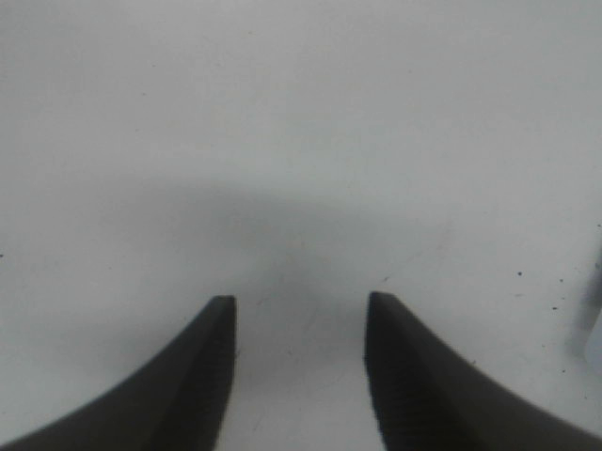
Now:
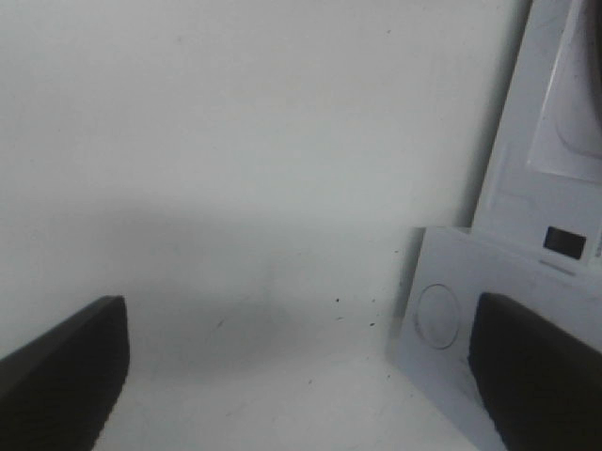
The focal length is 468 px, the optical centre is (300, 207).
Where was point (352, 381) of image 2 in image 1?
[521, 370]
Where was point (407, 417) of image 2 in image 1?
[576, 422]
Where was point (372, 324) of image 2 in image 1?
[554, 308]
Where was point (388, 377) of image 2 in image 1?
[562, 372]
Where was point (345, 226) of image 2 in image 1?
[543, 186]
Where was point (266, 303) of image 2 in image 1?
[439, 267]
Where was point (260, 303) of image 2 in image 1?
[432, 265]
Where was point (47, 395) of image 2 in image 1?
on the gripper
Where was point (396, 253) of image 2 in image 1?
[598, 226]
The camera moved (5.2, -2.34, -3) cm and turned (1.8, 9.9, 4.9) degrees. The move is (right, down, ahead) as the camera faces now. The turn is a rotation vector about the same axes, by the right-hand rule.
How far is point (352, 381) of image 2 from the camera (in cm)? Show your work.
Match in image 1: (521, 370)
Lens distortion: small
Corrected for the turn = (521, 370) rotated by (-1.8, -9.9, -4.9) degrees = (443, 360)
Parallax in x = 443 - 352 = 91 px
Pixels from centre = 443 - 300 = 143 px
Depth = (focal length * move right - pixels from centre * move ahead) / parallax = (468 * 5.2 - 143 * (-3)) / 91 = (2433.6 - (-429)) / 91 = 2862.6 / 91 = 31.5 cm
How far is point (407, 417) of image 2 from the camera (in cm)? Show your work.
Match in image 1: (576, 422)
Lens distortion: small
Corrected for the turn = (576, 422) rotated by (-1.8, -9.9, -4.9) degrees = (495, 402)
Parallax in x = 495 - 407 = 88 px
Pixels from centre = 495 - 300 = 195 px
Depth = (focal length * move right - pixels from centre * move ahead) / parallax = (468 * 5.2 - 195 * (-3)) / 88 = (2433.6 - (-585)) / 88 = 3018.6 / 88 = 34.3 cm
